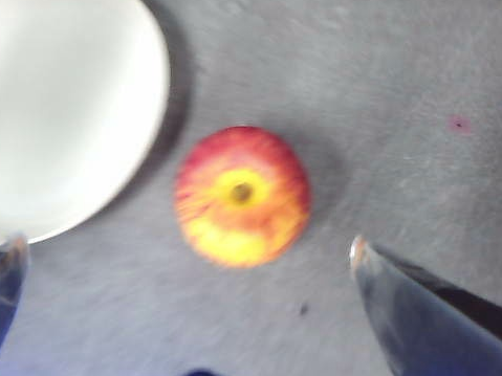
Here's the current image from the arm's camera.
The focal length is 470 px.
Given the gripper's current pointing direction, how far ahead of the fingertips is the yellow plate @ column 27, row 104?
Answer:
About 9 inches along the axis.
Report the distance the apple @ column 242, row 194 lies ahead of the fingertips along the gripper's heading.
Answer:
Still 3 inches.
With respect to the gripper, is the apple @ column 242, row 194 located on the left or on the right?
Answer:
Going by the photo, right.
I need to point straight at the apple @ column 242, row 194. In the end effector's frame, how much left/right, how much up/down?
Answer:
Shift 1 inch right and 1 inch down.
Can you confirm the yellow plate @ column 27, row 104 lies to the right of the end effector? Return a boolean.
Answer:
false
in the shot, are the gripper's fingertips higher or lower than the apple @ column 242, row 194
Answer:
The gripper's fingertips are lower in the shot.
